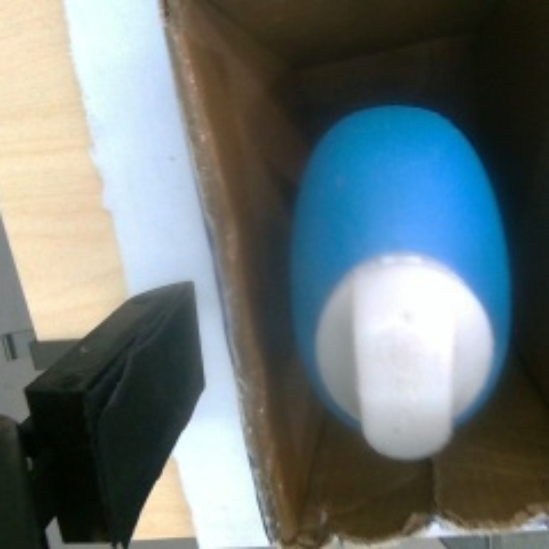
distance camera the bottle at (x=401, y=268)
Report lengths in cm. 9.1 cm.
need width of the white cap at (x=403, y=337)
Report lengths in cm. 3.2 cm.
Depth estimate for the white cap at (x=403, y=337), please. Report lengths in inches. 3.3 in.
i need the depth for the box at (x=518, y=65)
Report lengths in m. 0.176 m.
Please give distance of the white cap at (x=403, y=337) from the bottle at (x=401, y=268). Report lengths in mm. 14 mm.
